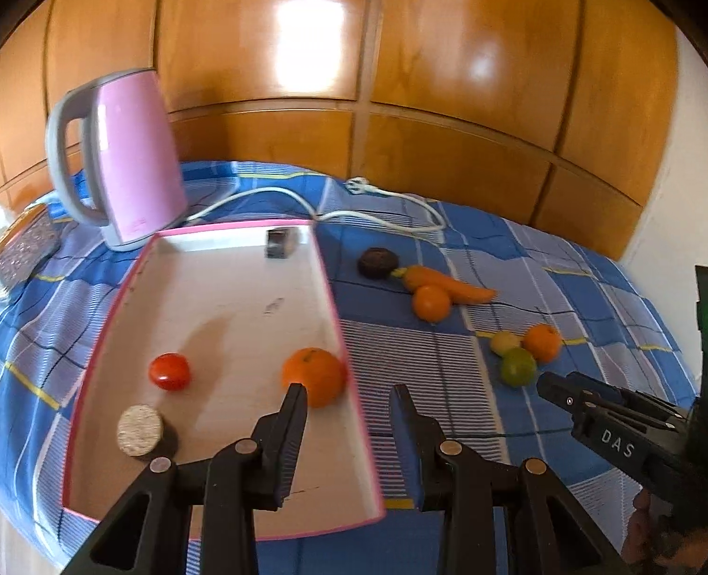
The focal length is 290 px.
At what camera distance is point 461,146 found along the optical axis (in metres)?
0.45

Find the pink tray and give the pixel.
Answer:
(349, 411)

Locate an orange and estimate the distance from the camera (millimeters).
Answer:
[311, 375], 163 millimeters

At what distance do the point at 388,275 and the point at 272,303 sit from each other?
12.2 centimetres

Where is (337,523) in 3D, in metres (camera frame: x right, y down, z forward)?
(-0.008, 0.129, 0.119)

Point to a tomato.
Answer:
(169, 371)

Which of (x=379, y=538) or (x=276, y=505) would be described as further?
(x=379, y=538)

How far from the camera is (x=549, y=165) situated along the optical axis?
448 millimetres

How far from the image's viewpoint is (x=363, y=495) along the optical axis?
5.23 inches

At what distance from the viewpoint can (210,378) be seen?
7.18 inches

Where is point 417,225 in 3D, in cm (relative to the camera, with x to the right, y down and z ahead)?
(8.9, -8.8, 39.4)

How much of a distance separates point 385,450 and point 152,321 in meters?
0.22

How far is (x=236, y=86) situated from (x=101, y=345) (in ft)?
1.48

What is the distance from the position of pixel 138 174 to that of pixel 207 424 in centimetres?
30.6

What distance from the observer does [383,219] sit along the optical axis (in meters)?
0.39

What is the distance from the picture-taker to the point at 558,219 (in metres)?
0.52

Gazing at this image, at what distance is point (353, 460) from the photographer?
15.1 centimetres

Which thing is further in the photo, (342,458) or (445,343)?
(445,343)

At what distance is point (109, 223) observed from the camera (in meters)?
0.27

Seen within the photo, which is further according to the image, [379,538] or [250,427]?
[250,427]
